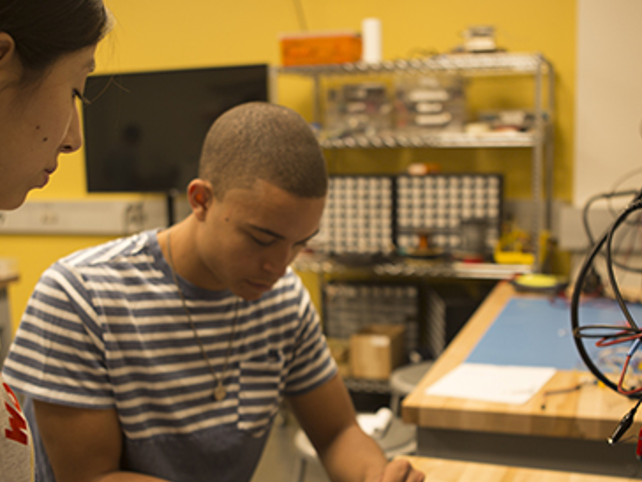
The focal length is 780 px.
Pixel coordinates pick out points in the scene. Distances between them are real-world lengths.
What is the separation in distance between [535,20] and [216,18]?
160cm

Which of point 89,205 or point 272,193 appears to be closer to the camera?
point 272,193

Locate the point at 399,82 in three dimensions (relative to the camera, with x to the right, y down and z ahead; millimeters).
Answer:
(361, -730, 3665)

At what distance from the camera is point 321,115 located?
3896 millimetres

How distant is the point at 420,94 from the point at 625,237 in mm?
1037

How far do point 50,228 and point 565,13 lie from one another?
293 centimetres

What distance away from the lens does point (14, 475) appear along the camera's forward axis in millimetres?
686

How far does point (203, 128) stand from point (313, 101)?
57 cm

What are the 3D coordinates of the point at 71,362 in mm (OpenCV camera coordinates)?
(-388, 189, 1194)

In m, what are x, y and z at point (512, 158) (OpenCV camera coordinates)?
(0.88, -0.38, 3.63)

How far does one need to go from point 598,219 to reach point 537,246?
30cm

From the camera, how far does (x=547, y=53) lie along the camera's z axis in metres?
3.57

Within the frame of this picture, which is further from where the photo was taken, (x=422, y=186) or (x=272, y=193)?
(x=422, y=186)

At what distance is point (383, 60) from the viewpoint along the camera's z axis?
3.43m

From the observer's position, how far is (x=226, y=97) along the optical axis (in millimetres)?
3711

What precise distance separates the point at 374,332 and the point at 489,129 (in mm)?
1007

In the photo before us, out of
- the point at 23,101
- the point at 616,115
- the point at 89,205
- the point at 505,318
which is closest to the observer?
the point at 23,101

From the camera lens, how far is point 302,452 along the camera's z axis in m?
2.17

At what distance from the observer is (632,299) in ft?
8.59

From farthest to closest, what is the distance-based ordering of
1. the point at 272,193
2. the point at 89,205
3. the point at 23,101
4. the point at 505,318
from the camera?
1. the point at 89,205
2. the point at 505,318
3. the point at 272,193
4. the point at 23,101

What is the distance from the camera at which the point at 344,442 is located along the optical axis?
56.6 inches

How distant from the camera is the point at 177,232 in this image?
1.37m

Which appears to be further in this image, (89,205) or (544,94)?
(89,205)
